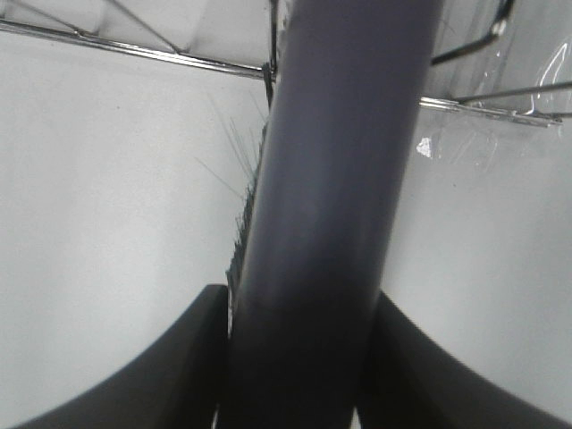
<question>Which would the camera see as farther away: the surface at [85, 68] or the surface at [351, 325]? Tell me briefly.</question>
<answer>That's the surface at [85, 68].</answer>
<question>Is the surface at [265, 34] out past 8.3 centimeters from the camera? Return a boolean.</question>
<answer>True</answer>
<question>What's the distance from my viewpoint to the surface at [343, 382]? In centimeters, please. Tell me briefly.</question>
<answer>It's 9.4 centimeters away.</answer>
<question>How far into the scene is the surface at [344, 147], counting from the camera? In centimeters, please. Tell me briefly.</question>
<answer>Close to 8.6 centimeters.</answer>
